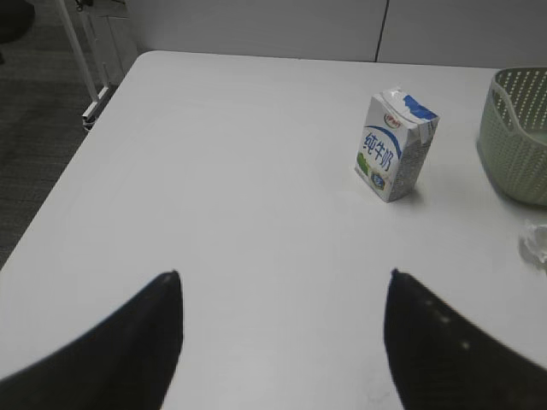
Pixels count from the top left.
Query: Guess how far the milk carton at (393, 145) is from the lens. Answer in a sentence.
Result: The distance from the camera to the milk carton at (393, 145) is 43.6 cm.
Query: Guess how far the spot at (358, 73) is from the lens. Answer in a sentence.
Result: The distance from the camera to the spot at (358, 73) is 69.3 cm.
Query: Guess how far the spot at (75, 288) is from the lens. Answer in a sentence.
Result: The distance from the camera to the spot at (75, 288) is 39.3 cm.
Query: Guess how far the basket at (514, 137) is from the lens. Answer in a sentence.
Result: The distance from the camera to the basket at (514, 137) is 43.4 cm.
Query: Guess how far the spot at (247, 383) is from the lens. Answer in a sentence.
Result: The distance from the camera to the spot at (247, 383) is 33.4 cm.
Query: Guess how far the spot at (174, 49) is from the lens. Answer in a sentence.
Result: The distance from the camera to the spot at (174, 49) is 74.1 cm.
